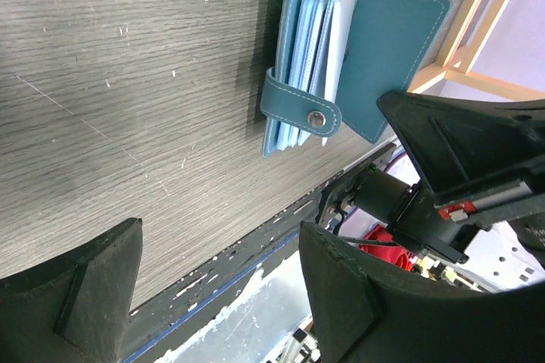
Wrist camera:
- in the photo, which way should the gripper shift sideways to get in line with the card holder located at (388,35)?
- right
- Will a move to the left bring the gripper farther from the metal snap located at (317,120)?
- yes
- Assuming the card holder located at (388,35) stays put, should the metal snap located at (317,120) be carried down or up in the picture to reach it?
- up
